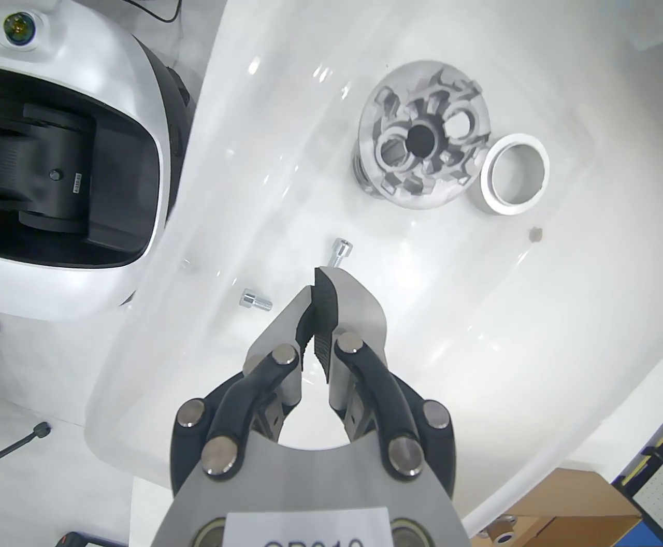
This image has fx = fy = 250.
how wide would u say the grey cast hub at <426, 154> is
In mm, please. 53 millimetres
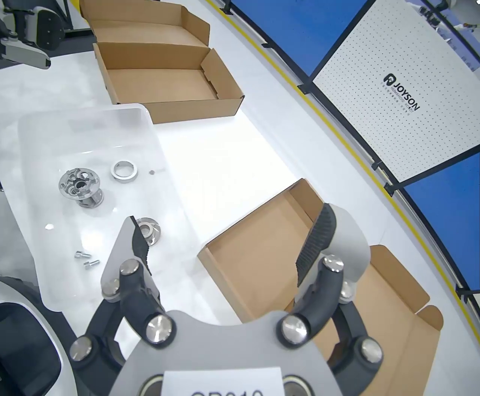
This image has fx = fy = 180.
how wide would u say the toothed hub at <80, 185> is
In mm, please. 69 millimetres
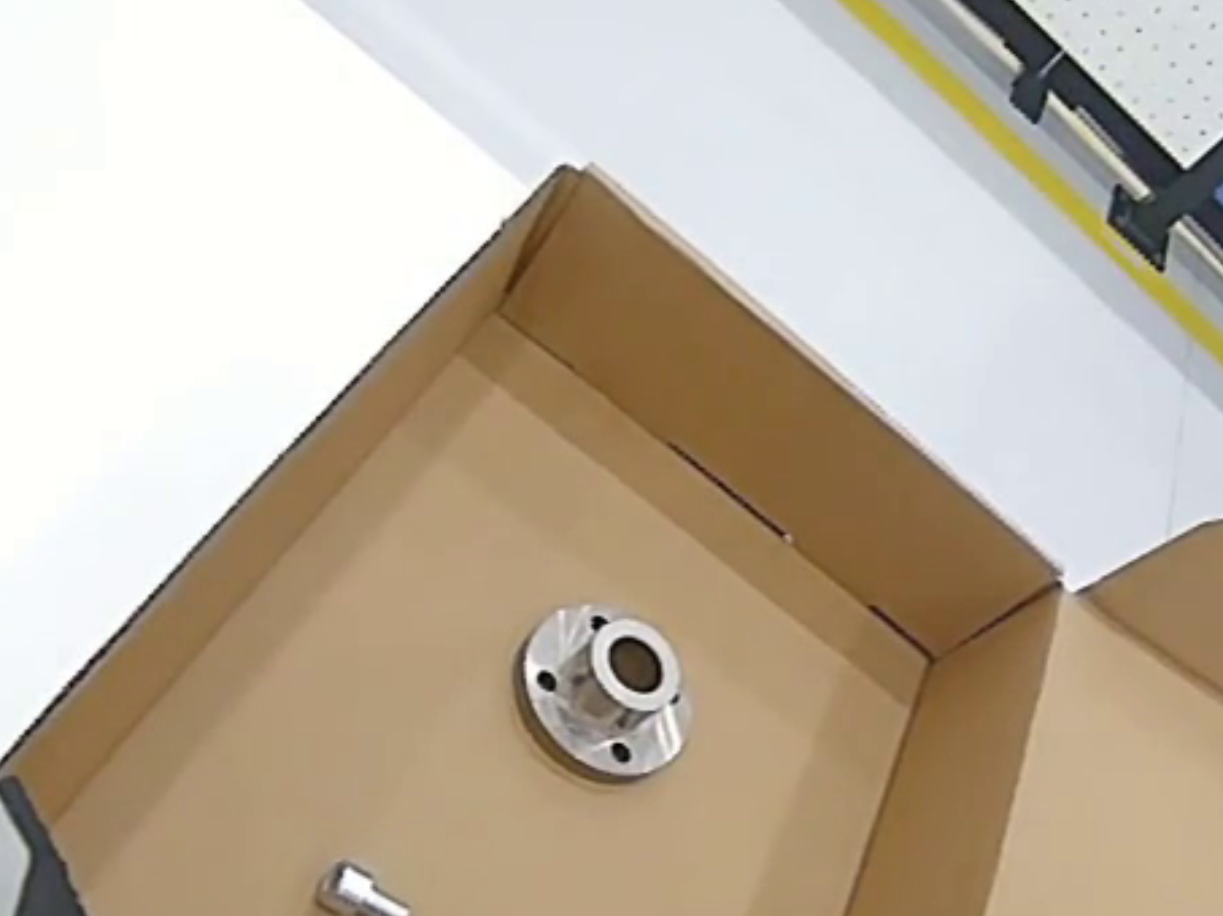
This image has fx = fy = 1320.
how wide would u say the hub at <603, 687> is
In mm, please. 46 millimetres
